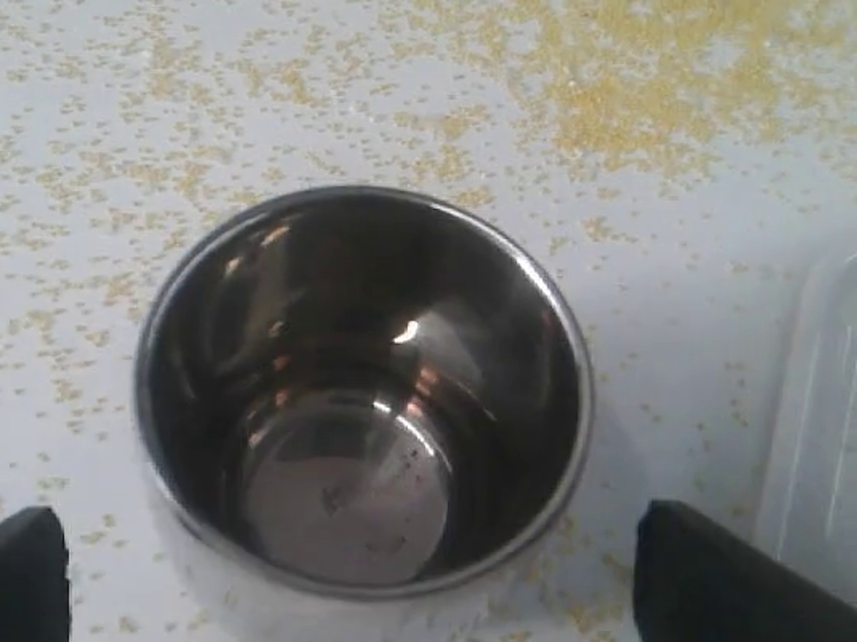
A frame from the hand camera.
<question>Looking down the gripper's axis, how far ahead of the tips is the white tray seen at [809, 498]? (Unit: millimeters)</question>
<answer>58 mm</answer>
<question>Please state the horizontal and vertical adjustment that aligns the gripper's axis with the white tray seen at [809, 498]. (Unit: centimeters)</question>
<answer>right by 10.5 cm, down by 2.4 cm</answer>
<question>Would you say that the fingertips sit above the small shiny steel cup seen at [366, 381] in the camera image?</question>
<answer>no</answer>
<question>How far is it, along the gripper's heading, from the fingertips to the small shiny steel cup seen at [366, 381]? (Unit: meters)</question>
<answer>0.066 m</answer>
